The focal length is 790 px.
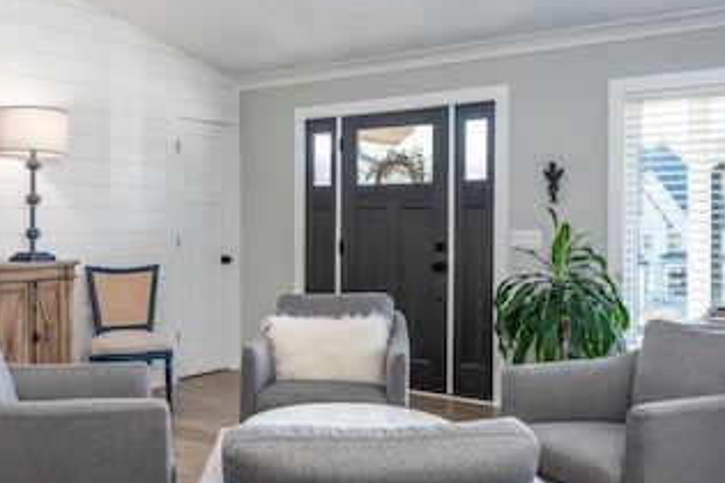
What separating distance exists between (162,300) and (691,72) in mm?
3747

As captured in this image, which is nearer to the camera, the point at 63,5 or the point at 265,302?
the point at 63,5

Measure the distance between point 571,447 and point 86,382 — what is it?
1787 millimetres

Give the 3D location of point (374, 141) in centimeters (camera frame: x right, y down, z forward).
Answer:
(7, -73, 573)

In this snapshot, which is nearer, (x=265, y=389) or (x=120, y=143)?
(x=265, y=389)

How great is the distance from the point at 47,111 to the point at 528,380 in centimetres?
313

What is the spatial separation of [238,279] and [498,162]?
2350 mm

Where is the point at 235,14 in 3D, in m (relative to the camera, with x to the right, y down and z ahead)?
(-0.84, -1.49, 5.08)

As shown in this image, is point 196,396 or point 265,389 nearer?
point 265,389

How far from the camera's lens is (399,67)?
5576 mm

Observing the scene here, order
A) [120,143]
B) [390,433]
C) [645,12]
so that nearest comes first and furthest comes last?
1. [390,433]
2. [645,12]
3. [120,143]

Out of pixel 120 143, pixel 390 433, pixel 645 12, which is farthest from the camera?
pixel 120 143

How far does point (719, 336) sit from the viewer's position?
3.12 m

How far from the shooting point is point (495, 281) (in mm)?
5206

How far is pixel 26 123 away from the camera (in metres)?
4.44

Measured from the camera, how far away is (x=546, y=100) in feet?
16.5

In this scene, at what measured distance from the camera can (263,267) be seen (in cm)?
623

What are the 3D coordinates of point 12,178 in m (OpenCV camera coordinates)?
(-2.19, -0.40, 4.69)

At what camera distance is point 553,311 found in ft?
14.6

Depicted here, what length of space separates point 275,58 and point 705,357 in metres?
3.76

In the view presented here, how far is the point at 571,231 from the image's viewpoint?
4937 millimetres

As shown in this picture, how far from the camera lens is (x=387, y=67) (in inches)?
221

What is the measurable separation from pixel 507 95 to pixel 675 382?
2539 millimetres
